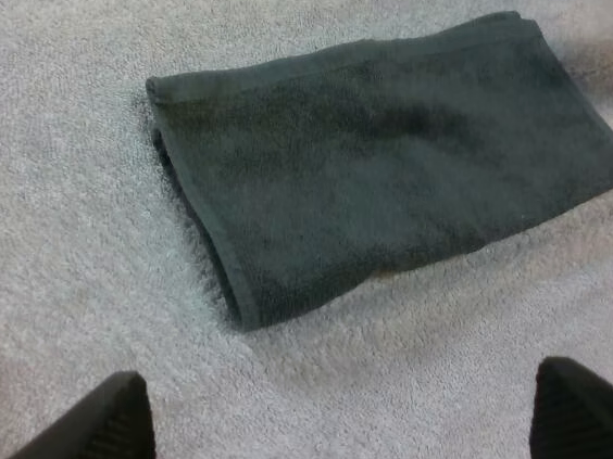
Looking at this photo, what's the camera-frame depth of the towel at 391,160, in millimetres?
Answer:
397 millimetres
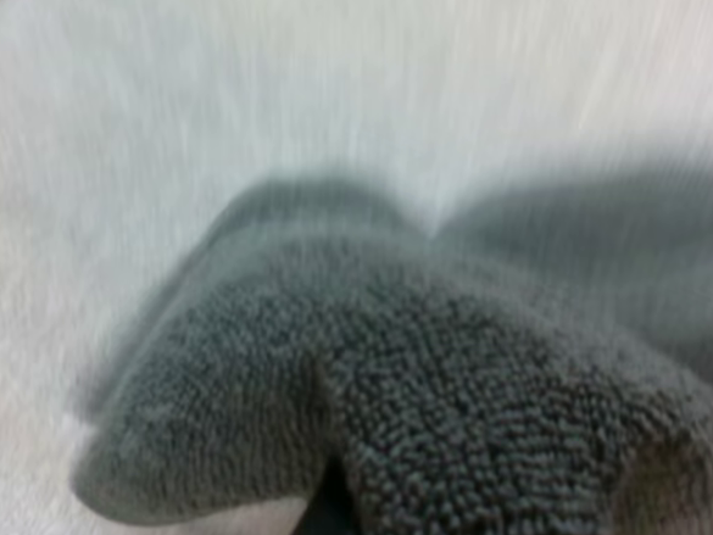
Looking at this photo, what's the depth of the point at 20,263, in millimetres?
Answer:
279 millimetres
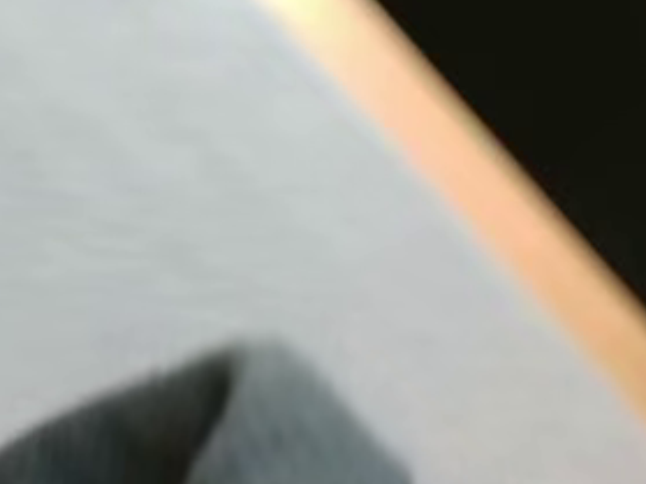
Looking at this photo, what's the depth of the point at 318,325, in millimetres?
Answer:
638 millimetres
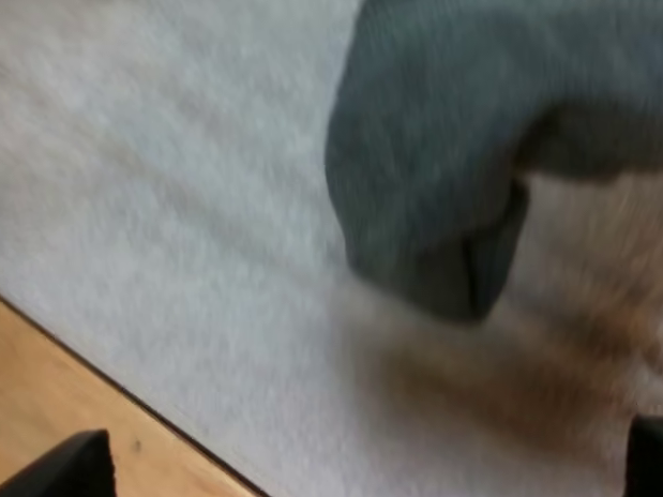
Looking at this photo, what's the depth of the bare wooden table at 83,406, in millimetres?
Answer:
348 millimetres
